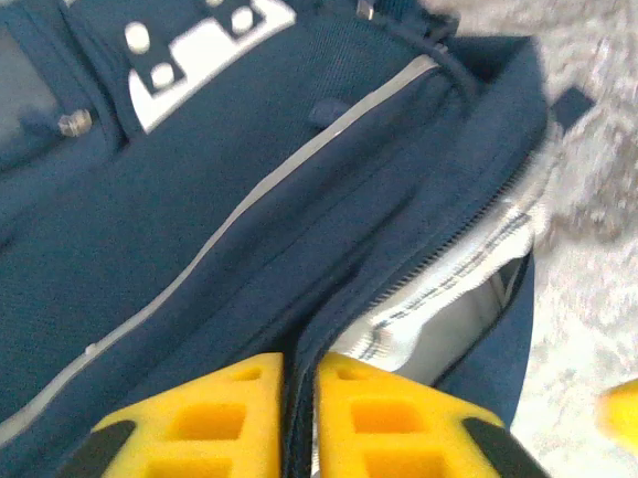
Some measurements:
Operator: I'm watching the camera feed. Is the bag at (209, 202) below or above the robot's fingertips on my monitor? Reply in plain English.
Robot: The bag at (209, 202) appears above the robot's fingertips in the photo.
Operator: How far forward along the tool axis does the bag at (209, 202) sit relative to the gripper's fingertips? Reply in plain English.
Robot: 15.1 centimetres.
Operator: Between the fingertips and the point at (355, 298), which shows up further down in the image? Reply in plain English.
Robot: The fingertips are further down in the image.
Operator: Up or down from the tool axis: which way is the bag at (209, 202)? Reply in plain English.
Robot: Move the gripper down.
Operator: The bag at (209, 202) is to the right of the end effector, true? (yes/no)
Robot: No.
